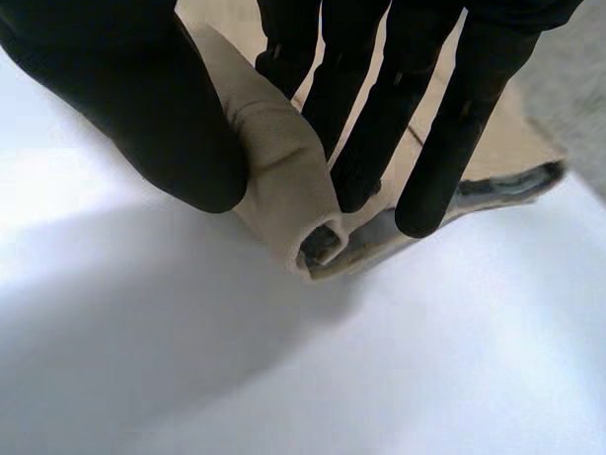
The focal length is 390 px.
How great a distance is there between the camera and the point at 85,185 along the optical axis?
140 millimetres

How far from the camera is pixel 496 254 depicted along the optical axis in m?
0.267

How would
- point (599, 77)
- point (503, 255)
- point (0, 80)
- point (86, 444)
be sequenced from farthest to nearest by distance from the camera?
point (599, 77) > point (503, 255) > point (0, 80) > point (86, 444)

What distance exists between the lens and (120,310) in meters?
0.123

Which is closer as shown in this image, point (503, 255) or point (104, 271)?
point (104, 271)

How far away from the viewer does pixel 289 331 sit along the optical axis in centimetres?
14.9

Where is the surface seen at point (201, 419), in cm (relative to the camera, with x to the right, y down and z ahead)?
(-3.1, 5.9, 11.8)

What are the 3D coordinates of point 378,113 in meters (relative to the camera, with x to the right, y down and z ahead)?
(0.025, -0.038, 0.128)

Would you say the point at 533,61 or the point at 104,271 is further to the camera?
the point at 533,61

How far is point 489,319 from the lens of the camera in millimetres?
220

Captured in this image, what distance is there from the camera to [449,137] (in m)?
0.119

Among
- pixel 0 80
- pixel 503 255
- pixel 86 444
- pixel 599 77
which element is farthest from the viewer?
pixel 599 77

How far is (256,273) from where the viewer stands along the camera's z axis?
15.3 centimetres

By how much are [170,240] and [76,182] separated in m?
0.040

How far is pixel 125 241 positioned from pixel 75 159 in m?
0.039

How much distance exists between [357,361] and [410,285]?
0.195ft

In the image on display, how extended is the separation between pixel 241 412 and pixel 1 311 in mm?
77

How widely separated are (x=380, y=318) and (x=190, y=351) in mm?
88

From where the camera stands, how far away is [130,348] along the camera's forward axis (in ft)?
0.390

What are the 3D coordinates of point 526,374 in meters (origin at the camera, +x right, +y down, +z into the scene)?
(0.120, 0.079, 0.210)

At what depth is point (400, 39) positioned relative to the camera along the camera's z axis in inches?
4.56

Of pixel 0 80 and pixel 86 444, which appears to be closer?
pixel 86 444

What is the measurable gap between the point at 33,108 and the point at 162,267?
8.3 cm
